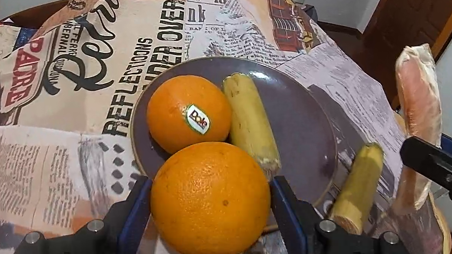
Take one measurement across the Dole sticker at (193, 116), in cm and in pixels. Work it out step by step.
Real span: about 2.2 cm
Edge pixels: (184, 107), (207, 130)
Apparent span = sqrt((207 - 184)^2 + (130 - 107)^2) = 33 px
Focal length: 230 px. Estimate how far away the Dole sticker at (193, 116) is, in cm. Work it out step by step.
Distance = focal length * real span / apparent span = 230 * 2.2 / 33 = 15.3 cm
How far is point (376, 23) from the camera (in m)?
1.61
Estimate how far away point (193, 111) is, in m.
0.16
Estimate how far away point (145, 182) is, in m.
0.11
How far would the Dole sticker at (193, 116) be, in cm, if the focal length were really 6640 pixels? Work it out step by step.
Distance = focal length * real span / apparent span = 6640 * 2.2 / 33 = 442.7 cm
